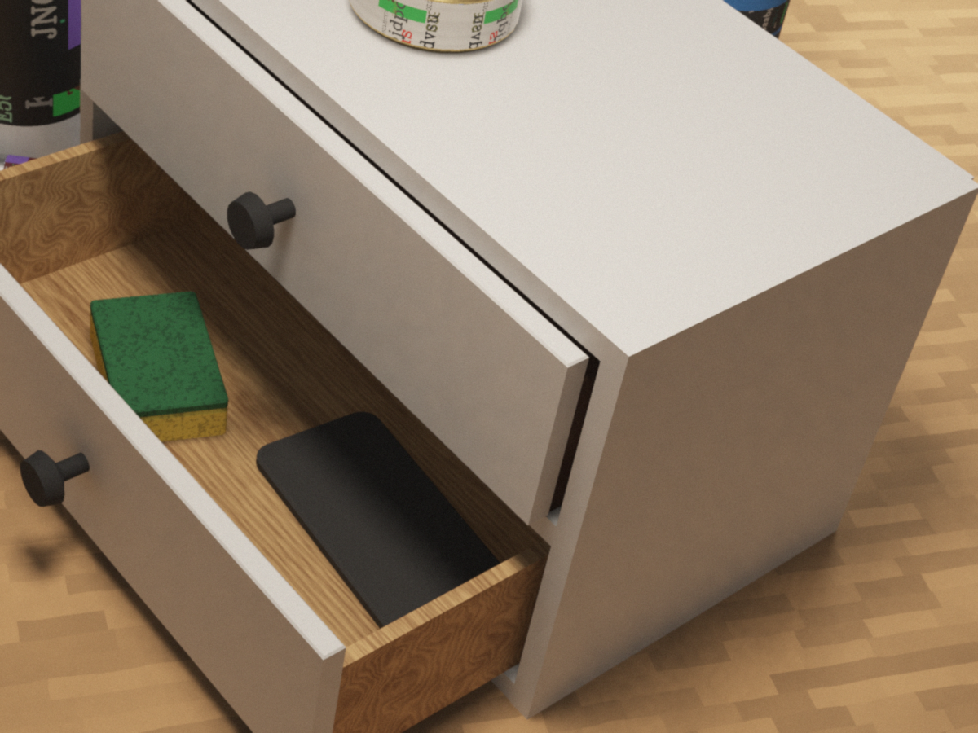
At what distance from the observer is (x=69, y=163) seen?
1.019 m

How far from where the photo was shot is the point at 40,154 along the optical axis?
3.733 feet

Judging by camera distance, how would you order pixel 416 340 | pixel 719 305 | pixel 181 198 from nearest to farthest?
pixel 719 305 < pixel 416 340 < pixel 181 198

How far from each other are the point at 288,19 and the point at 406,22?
0.194 feet

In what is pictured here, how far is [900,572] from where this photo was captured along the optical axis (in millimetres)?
1015

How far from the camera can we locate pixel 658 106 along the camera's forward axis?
0.877 metres

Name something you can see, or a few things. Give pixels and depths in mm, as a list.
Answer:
- phone (374, 515): 952 mm

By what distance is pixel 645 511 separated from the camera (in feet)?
2.765

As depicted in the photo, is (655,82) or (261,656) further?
(655,82)

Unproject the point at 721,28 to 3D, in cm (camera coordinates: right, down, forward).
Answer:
(11.9, -17.3, 93.9)

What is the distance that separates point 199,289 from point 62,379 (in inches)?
7.99

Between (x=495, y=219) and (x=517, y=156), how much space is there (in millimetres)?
49

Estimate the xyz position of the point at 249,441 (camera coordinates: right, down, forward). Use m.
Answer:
(-0.128, 0.040, 0.988)

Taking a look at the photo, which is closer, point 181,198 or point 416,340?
point 416,340

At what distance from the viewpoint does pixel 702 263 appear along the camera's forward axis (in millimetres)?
792

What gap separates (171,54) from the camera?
3.000 feet

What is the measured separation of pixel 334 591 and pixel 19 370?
7.54 inches

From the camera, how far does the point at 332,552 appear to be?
929mm
